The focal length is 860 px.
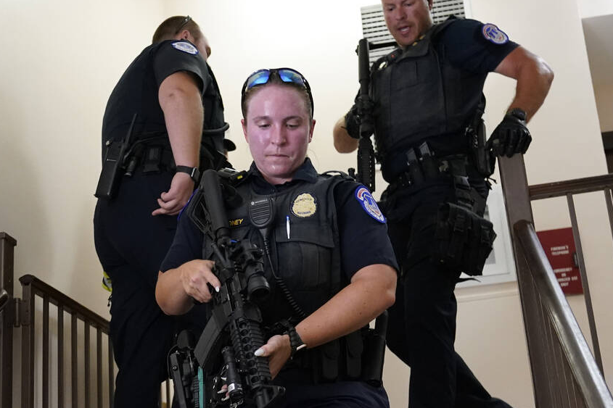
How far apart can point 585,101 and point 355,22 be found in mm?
1422

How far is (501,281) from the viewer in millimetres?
4709

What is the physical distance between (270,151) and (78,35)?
2325 millimetres

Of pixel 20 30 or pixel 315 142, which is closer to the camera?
pixel 20 30

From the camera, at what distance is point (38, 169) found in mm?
3263

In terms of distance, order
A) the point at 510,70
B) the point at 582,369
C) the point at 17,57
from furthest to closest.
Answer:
the point at 17,57 > the point at 510,70 > the point at 582,369

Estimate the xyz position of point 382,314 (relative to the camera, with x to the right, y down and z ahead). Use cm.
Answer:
(16, 24, 184)

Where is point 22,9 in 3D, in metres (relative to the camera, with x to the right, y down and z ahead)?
(-1.07, -0.74, 3.30)

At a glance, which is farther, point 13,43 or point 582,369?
point 13,43

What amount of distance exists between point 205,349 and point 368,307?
328mm

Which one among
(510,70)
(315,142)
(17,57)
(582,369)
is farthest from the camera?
(315,142)

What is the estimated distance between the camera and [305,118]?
1.87 meters

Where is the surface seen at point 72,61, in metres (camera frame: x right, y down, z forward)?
(-1.01, -0.61, 3.76)

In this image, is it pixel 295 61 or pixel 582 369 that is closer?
pixel 582 369

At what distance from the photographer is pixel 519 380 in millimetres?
4543

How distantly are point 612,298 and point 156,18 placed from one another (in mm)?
3109

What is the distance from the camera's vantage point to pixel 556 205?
4717 millimetres

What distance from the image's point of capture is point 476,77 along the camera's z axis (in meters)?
2.76

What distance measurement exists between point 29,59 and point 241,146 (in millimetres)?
1914

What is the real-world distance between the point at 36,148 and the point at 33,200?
22cm

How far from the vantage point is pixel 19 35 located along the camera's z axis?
326 centimetres

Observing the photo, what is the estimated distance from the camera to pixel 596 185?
3.13 m

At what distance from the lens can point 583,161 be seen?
4769 mm
